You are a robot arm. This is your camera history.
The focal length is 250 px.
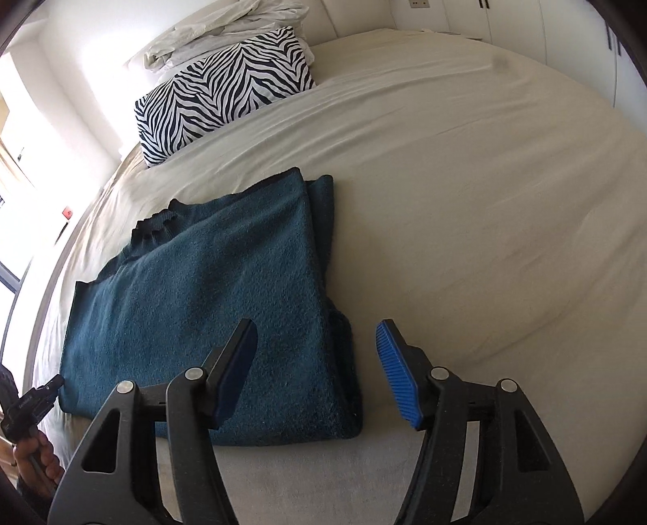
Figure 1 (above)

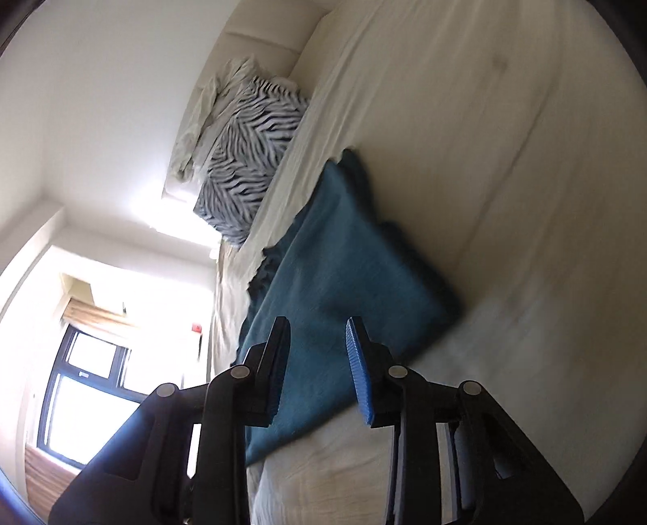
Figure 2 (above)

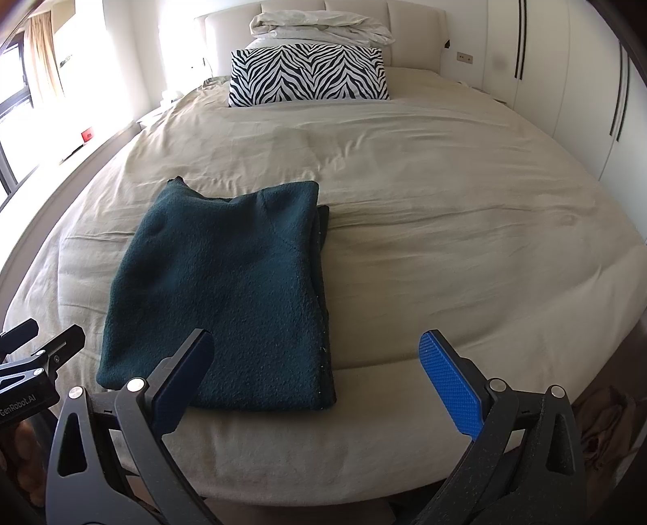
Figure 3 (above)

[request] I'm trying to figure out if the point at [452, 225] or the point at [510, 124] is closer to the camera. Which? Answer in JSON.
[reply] {"result": "point at [452, 225]"}
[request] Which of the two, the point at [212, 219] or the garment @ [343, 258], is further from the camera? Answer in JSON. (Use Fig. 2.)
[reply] {"result": "point at [212, 219]"}
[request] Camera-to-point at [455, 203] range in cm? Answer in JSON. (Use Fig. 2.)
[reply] {"result_cm": 12.5}
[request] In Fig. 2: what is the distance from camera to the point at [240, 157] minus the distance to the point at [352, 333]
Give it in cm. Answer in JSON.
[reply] {"result_cm": 66.6}
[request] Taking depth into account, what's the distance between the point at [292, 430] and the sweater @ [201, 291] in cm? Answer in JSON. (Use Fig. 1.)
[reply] {"result_cm": 15.1}
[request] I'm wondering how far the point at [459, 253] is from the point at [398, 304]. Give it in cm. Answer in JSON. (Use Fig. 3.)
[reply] {"result_cm": 10.6}
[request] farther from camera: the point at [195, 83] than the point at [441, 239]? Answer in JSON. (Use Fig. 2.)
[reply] {"result": true}
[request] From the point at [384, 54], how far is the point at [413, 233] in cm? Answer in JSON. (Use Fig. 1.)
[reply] {"result_cm": 74.9}
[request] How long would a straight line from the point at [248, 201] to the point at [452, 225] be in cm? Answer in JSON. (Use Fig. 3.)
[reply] {"result_cm": 24.2}
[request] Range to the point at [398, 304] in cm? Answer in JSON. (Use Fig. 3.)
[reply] {"result_cm": 21.4}
